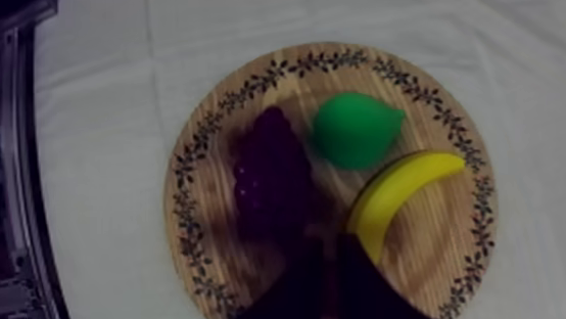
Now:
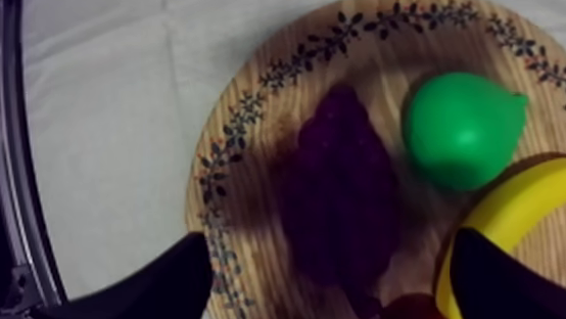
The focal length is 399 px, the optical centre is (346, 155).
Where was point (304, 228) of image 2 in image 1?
[248, 192]
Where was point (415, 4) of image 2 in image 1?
[323, 53]
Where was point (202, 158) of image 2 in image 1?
[178, 156]
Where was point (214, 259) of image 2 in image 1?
[183, 228]
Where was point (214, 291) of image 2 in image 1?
[182, 253]
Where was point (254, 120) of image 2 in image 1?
[214, 131]
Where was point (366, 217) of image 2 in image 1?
[289, 183]
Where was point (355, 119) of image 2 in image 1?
[281, 124]
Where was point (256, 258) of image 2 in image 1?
[214, 228]
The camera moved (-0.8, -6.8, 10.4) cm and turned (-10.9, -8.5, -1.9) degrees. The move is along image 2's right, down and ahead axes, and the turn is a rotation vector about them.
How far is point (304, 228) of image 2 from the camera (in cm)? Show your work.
Match in image 1: (248, 192)
Lens distortion: small
With the camera's turn undone = (248, 192) rotated by (10.9, 8.5, 1.9) degrees = (309, 114)
Parallax in y = 114 − 228 = -114 px
Pixels from centre = 114 − 155 = -41 px
Depth = (focal length × move down − pixels from centre × move ahead) / parallax = (399 × (-6.8) − (-41) × 10.4) / (-114) = (-2713.2 − (-426.4)) / (-114) = -2286.8 / (-114) = 20.1 cm
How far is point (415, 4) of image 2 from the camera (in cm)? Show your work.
Match in image 1: (323, 53)
Lens distortion: too large to triangulate
Depth by eye ≈ 23.8 cm
